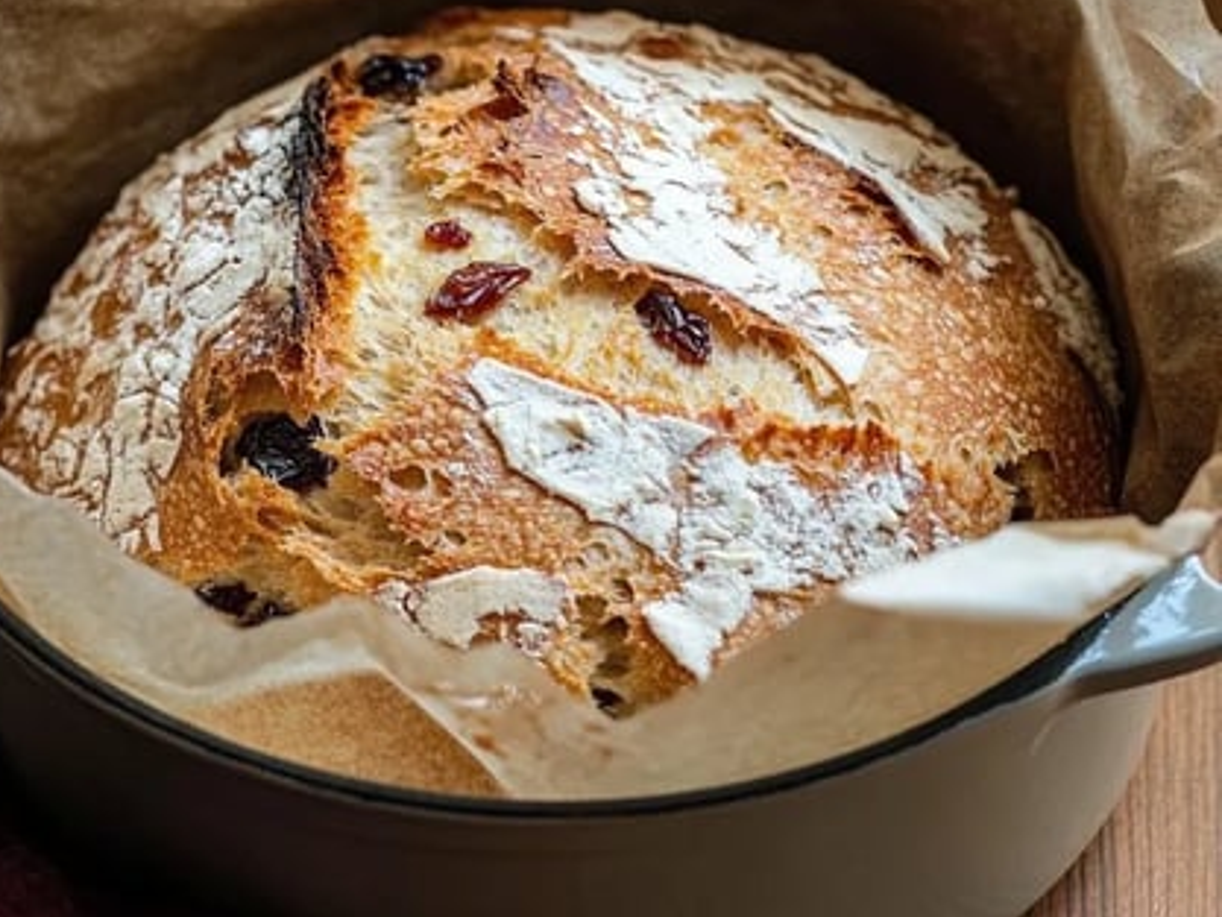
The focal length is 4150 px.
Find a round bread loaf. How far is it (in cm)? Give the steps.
Pixel: (564, 344)
Edges: (10, 353), (1109, 344)
Size in the image = sqrt((1109 - 10)**2 + (353 - 344)**2) = 1099 px
Physical size ~ 21.8 cm
Distance from the camera = focal length * physical size / size in the image = 4150 * 21.8 / 1099 = 82.3 cm
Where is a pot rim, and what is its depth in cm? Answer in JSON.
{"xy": [414, 795], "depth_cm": 72.9}
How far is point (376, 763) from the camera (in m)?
0.753
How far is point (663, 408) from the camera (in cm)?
80.4
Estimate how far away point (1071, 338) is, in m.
0.856
